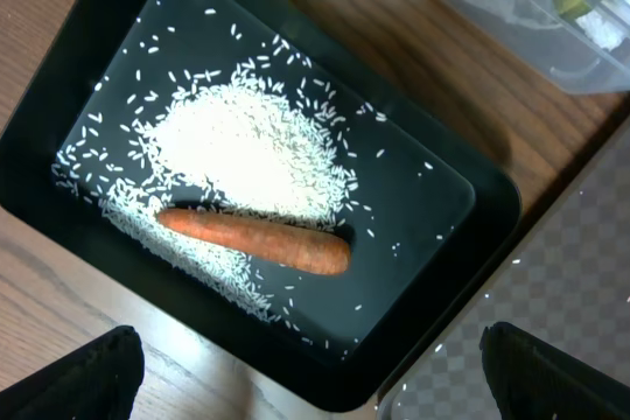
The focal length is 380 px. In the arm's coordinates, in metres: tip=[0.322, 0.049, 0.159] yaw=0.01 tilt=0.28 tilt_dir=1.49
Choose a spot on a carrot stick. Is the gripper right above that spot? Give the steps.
Carrot stick: pixel (313, 251)
Going straight down, the gripper lands at: (301, 216)
Error right in the image ≈ 0.008 m
Error up in the image ≈ -0.018 m
Image right, in the arm's axes = (cos(yaw), sin(yaw)) = (cos(0.01), sin(0.01)) = (1.000, 0.010)
Image up, in the arm's axes = (-sin(yaw), cos(yaw)) = (-0.010, 1.000)
Move = error right × image right + error up × image up = 0.008 × (1.000, 0.010) + (-0.018) × (-0.010, 1.000) = (0.008, -0.018) m
Target = tip + move = (0.322, 0.049) + (0.008, -0.018) = (0.330, 0.031) m
Distance to move = √(0.008² + (-0.018)²) = 0.01970 m
Lined up (within 0.02 m)? 0.01970 < 0.02, so yes
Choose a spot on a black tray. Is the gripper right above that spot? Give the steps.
Black tray: pixel (455, 203)
Going straight down, the gripper lands at: (301, 216)
Error right in the image ≈ 0.105 m
Error up in the image ≈ 0.010 m
Image right, in the arm's axes = (cos(yaw), sin(yaw)) = (cos(0.01), sin(0.01)) = (1.000, 0.010)
Image up, in the arm's axes = (-sin(yaw), cos(yaw)) = (-0.010, 1.000)
Move = error right × image right + error up × image up = 0.105 × (1.000, 0.010) + 0.010 × (-0.010, 1.000) = (0.105, 0.011) m
Target = tip + move = (0.322, 0.049) + (0.105, 0.011) = (0.427, 0.060) m
Distance to move = √(0.105² + 0.011²) = 0.106 m
Lined up (within 0.02 m)? 0.106 ≥ 0.02, so no
